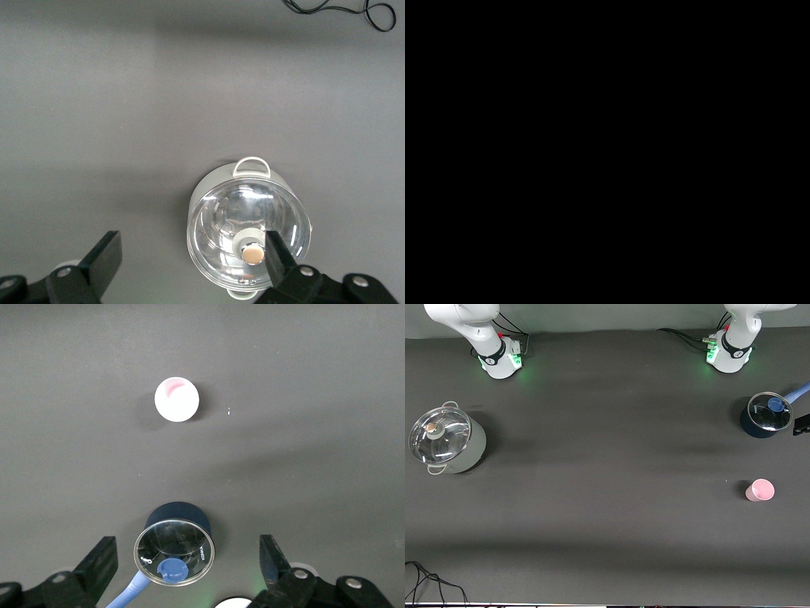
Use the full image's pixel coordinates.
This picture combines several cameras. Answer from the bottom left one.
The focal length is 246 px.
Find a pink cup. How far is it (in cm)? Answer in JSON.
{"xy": [176, 400], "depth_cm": 48.2}
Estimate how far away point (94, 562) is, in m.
0.121
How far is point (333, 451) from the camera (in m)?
0.547
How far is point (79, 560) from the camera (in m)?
0.616
